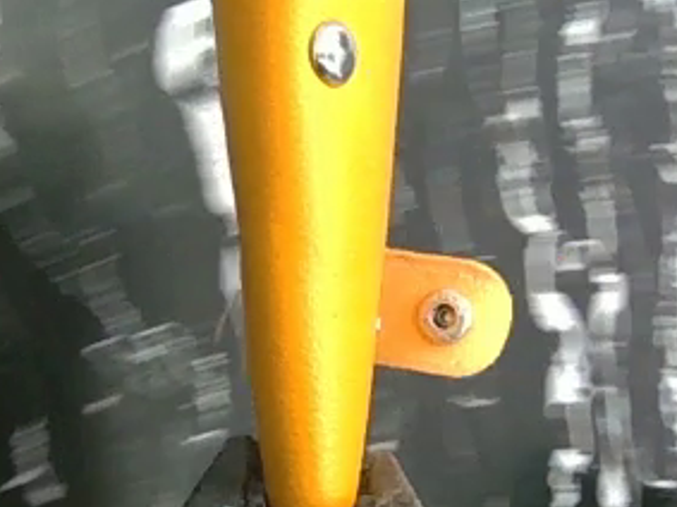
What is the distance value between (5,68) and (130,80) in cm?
3.0

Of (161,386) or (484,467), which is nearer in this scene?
(161,386)

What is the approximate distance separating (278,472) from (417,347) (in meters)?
0.052

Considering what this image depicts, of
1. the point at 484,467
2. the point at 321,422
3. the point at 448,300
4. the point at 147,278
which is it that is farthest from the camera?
the point at 484,467

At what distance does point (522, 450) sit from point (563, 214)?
8.6 cm

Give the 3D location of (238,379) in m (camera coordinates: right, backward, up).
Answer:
(-0.023, -0.237, -0.029)

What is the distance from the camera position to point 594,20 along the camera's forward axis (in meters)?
0.397

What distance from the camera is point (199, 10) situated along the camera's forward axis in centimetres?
23.4

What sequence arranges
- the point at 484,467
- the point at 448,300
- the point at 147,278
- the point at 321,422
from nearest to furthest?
the point at 321,422, the point at 448,300, the point at 147,278, the point at 484,467

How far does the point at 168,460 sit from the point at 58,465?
2.9 cm

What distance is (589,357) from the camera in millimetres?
383

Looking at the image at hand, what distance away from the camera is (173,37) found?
8.96 inches

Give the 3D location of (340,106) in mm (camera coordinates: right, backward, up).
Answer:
(0, -111, 15)

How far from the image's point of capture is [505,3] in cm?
34.3

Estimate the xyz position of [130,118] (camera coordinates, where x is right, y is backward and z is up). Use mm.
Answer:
(-43, -217, 27)

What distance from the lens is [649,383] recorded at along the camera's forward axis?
16.91 inches

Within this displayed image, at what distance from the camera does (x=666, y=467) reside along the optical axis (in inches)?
17.33

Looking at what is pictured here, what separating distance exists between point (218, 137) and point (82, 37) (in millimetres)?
40

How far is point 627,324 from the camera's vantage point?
413 mm

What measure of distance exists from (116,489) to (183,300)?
4.3 centimetres

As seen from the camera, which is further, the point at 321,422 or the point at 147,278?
the point at 147,278

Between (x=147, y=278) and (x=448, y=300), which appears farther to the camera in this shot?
(x=147, y=278)

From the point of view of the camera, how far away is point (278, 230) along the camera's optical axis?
0.361ft
